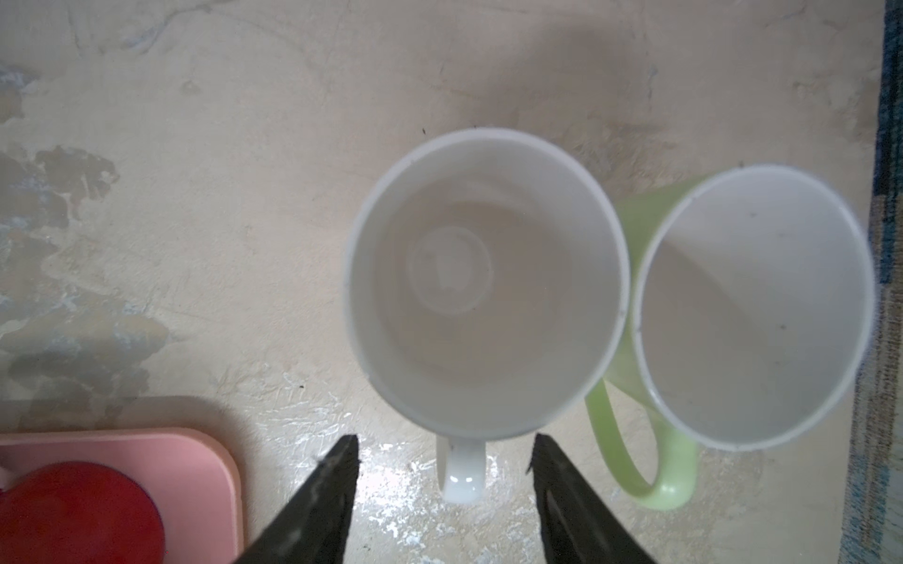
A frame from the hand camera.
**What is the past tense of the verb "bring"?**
Brought

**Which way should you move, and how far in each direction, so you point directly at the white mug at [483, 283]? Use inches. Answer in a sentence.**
Centering the claw on the white mug at [483, 283] means moving it 0.9 in right and 0.0 in up.

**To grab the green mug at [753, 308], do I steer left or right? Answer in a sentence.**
In this image, the green mug at [753, 308] sits on the gripper's right.

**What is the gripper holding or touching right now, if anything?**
The gripper doesn't appear to be holding anything; its fingers are open.

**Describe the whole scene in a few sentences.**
A white mug and a light green mug with a white inside stand side by side on a worn, pale surface. A pink tray or container with a red round object in it is at the lower left, and a striped bluish cloth runs along the right edge. Two dark gripper fingers reach in from the bottom.

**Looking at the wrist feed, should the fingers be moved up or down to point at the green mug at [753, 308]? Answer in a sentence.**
The gripper, to aim squarely at the green mug at [753, 308], must move in the image up.

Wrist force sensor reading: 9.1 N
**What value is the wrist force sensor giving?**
The wrist force sensor reads 9.1 N.

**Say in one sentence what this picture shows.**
The picture shows two empty mugs, one white and one light green, seen from above on a scuffed surface with a gripper near them.

